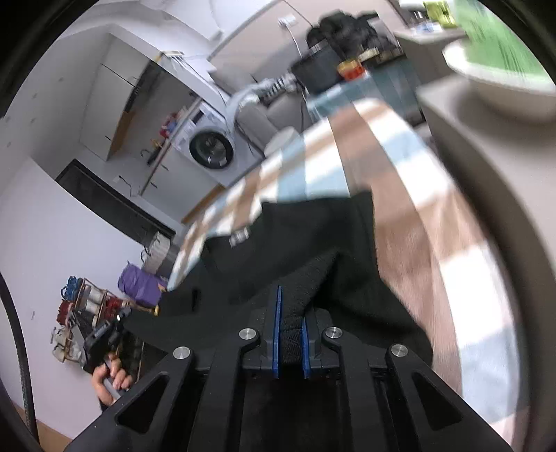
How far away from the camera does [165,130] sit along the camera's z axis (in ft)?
6.987

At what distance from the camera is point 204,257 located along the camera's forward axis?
1.387 feet

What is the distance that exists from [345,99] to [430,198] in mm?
916

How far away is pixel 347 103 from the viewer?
33.02 inches

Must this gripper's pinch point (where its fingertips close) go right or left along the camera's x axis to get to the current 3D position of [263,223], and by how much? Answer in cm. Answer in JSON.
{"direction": "left", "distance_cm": 3.6}

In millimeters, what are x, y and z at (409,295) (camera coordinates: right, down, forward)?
(98, 44, 143)

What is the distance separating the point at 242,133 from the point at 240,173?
531 millimetres

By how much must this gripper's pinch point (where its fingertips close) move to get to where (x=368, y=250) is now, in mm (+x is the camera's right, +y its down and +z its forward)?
(72, -26, 50)

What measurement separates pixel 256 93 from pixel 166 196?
2.122 metres

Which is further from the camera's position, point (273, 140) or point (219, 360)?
point (273, 140)

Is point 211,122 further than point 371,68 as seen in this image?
Yes

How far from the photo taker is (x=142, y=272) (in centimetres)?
161.1

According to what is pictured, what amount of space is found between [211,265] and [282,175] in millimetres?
229

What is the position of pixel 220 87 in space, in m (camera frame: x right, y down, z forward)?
(-0.695, -1.598, 1.741)

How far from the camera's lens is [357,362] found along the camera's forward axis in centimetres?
6.2

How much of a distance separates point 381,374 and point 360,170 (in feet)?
0.844

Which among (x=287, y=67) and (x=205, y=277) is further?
(x=287, y=67)

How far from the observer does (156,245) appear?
1637mm

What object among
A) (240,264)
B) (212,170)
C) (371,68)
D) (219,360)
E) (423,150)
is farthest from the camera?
(212,170)

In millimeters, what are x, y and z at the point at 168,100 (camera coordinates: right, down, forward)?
(-1548, -1827, 2031)

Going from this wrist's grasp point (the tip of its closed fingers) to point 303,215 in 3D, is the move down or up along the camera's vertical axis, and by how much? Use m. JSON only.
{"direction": "up", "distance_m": 0.066}

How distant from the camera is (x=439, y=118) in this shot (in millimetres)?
147

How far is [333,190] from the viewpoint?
0.932 ft

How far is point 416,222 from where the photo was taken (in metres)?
0.169

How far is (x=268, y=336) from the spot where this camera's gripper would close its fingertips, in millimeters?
49

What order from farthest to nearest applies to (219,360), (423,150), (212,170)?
(212,170) > (423,150) > (219,360)

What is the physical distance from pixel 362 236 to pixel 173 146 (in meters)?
2.627
